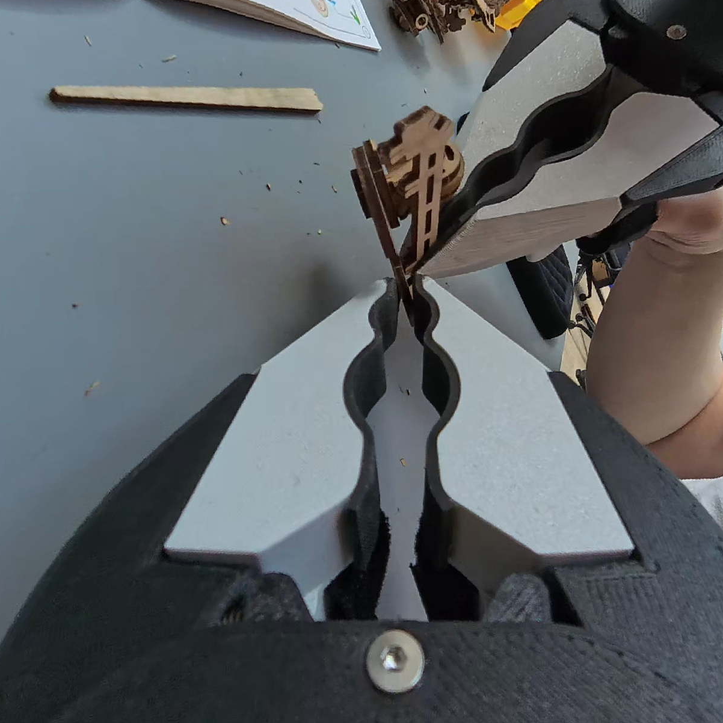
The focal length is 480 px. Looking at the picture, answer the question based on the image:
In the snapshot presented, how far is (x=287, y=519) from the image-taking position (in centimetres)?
7.2

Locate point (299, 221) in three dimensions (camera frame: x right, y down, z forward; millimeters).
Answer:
(-20, -49, 165)

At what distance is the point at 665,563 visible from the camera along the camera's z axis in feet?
0.201

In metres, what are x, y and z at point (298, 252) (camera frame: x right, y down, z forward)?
(-0.020, -0.037, 0.160)

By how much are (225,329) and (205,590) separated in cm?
7.7

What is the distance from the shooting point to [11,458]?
0.297ft

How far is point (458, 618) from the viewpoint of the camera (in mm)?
169

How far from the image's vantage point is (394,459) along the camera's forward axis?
0.175m

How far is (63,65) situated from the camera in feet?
0.368

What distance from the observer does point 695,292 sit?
24.9 centimetres

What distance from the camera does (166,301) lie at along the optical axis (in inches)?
4.69

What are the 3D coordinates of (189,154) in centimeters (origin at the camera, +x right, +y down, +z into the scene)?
(-4.6, -5.8, 13.5)

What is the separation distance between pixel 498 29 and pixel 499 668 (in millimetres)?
681

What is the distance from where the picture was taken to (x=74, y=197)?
108 millimetres

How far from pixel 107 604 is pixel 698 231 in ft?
0.728

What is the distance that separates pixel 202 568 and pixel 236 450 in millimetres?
20
